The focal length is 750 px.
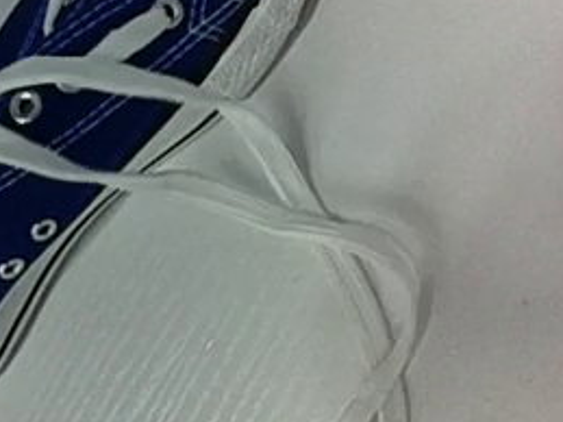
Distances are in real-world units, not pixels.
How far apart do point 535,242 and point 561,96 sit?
0.045 metres

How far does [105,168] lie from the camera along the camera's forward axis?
0.745 feet

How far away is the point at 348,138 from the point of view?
23.8 cm

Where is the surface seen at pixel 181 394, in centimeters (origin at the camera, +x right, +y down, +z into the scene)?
(-3.2, 6.1, 24.2)

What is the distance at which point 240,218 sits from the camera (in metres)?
0.245

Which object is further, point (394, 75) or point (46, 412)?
point (46, 412)

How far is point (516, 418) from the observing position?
0.208m

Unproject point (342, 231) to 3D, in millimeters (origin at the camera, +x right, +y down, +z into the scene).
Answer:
(19, 6, 233)

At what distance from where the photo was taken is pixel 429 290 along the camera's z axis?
222mm

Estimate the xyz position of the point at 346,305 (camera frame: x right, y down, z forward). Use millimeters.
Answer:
(20, 29, 230)

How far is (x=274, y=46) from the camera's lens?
0.237 meters

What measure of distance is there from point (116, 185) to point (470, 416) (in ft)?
0.435

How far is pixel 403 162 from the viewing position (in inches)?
9.08

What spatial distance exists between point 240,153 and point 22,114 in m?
0.074

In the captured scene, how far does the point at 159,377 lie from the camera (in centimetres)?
24.5

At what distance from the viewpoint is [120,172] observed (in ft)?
0.771

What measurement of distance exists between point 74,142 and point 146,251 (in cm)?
5.5

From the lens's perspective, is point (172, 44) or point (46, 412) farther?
point (46, 412)

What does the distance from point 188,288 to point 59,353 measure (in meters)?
0.056

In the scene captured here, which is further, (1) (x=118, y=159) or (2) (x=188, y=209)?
(2) (x=188, y=209)

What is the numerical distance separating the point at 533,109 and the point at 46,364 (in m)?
0.188
